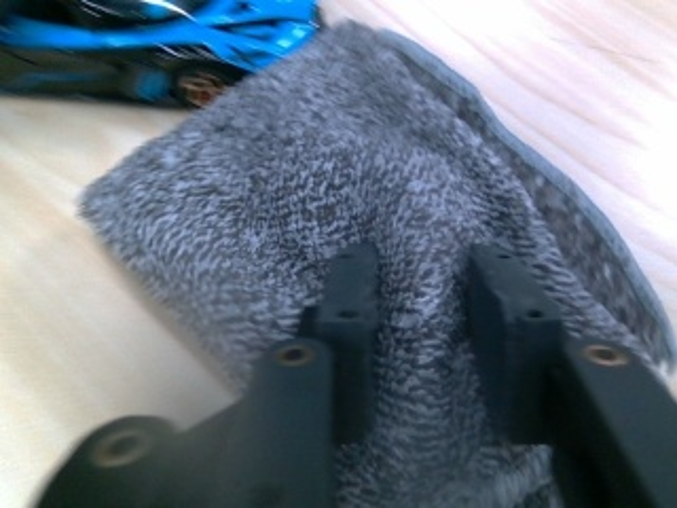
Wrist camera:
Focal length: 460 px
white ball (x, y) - White ball not visible
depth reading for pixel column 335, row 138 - 11.5 cm
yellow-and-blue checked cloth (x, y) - Yellow-and-blue checked cloth not visible
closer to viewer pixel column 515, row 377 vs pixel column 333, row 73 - Pixel column 515, row 377
